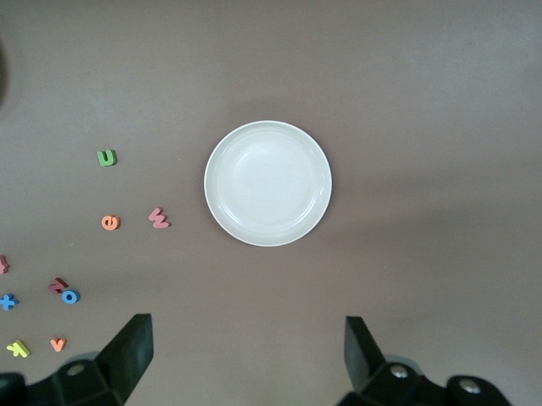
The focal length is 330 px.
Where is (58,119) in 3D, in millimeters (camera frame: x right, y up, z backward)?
(-339, 134, -513)

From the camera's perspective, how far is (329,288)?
575mm

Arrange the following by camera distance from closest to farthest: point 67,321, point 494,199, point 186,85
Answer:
point 186,85, point 494,199, point 67,321

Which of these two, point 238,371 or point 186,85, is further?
point 238,371

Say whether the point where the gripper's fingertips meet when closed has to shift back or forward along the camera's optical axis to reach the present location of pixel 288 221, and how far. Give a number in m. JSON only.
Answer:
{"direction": "forward", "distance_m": 0.380}

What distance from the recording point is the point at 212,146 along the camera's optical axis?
1.716 ft

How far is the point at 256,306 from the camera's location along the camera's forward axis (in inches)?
22.94

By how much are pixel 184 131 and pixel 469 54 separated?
45.4cm

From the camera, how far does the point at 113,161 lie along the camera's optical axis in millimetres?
522

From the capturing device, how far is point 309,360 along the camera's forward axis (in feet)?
1.99

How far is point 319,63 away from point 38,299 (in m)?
0.63

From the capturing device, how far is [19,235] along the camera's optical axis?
0.55 m

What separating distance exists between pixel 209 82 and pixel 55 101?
244mm

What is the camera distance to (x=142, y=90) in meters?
0.50

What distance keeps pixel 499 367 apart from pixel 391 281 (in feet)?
0.91

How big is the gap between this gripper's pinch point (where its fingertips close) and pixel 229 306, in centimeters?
44.2

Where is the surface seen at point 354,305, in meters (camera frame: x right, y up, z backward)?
(0.145, -0.181, -0.582)

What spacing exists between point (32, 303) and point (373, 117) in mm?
671

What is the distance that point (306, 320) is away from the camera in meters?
0.59

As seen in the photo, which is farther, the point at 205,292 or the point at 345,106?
the point at 205,292

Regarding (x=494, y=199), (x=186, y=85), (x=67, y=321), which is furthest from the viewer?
(x=67, y=321)

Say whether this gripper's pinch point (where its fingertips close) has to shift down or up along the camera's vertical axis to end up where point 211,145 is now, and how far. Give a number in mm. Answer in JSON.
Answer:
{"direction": "up", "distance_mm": 153}

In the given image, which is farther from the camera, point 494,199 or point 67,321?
point 67,321

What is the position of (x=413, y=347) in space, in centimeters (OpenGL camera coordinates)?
(25.9, -26.4, -59.9)

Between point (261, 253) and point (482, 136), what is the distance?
1.331ft

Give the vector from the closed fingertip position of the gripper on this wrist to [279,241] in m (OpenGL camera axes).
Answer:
(0.022, -0.001, -0.375)

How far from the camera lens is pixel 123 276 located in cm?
57.0
